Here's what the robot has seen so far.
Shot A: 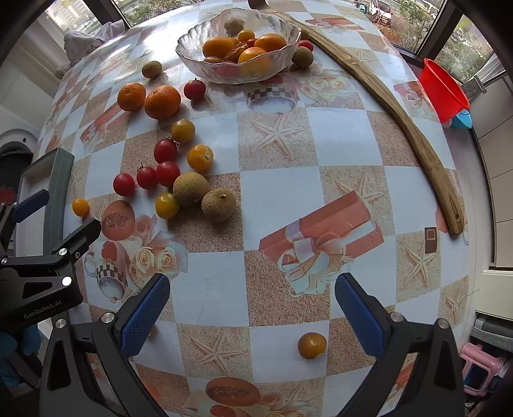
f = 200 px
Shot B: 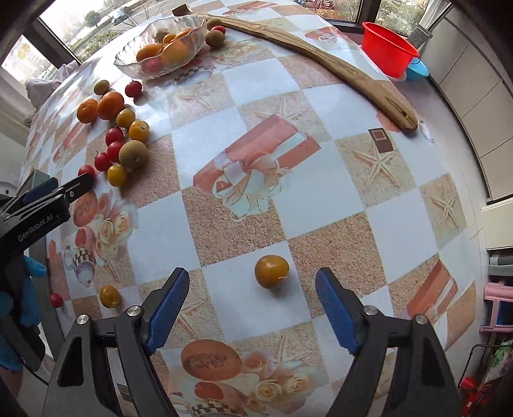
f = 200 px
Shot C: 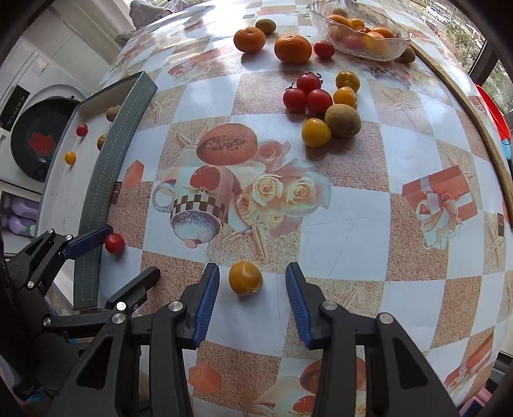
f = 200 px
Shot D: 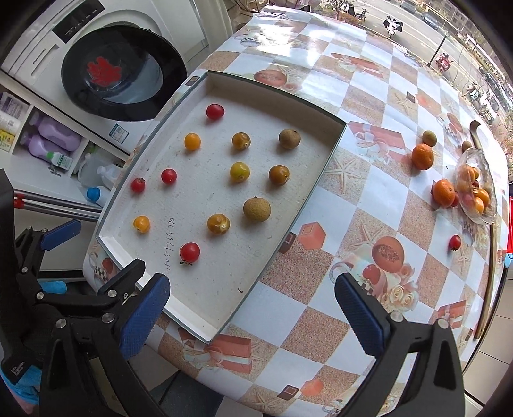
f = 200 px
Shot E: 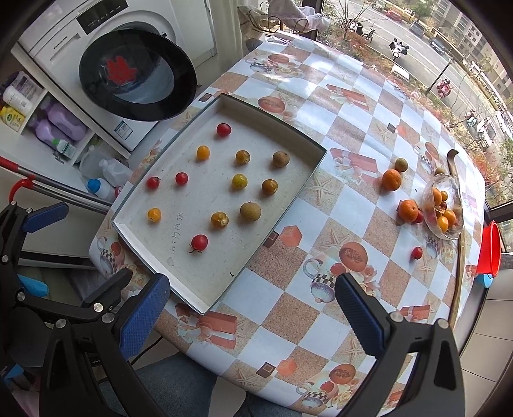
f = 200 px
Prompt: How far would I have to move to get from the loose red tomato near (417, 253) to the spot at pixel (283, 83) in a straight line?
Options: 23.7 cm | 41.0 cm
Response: 41.0 cm

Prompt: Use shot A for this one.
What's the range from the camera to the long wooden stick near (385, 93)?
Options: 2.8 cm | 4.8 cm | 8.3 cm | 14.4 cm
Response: 14.4 cm

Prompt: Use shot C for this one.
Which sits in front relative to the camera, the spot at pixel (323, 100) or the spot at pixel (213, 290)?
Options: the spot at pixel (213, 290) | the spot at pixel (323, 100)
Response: the spot at pixel (213, 290)

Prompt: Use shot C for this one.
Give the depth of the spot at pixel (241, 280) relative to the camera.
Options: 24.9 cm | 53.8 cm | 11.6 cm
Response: 11.6 cm

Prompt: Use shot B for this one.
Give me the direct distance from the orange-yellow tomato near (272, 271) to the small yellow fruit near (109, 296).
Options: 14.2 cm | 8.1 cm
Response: 14.2 cm

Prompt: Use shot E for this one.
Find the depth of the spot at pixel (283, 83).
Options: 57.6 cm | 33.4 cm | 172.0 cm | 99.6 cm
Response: 33.4 cm

